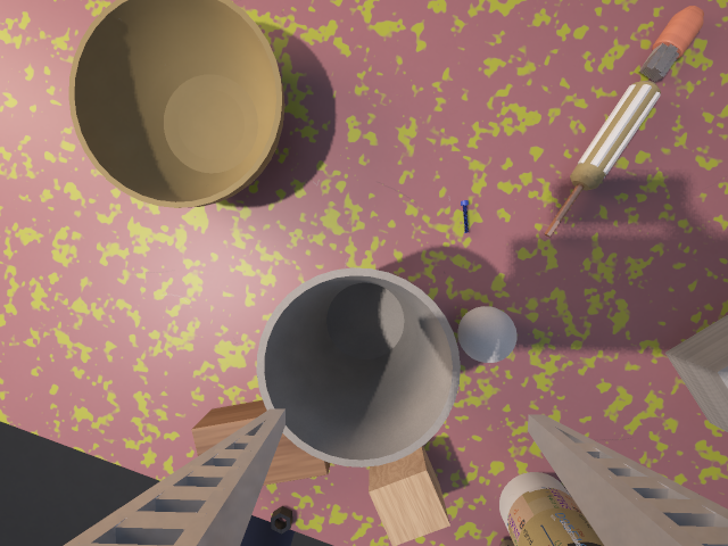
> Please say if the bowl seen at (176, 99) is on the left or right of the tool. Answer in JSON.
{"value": "left"}
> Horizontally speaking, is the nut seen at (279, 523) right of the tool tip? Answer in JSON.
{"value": false}
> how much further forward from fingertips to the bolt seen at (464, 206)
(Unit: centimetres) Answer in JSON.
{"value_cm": 13.3}
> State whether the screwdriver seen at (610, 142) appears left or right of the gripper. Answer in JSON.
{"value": "right"}
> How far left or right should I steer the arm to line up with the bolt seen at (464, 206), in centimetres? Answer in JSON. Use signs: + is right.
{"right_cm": 4.8}
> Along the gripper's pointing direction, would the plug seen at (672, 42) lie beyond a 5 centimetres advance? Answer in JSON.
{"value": true}
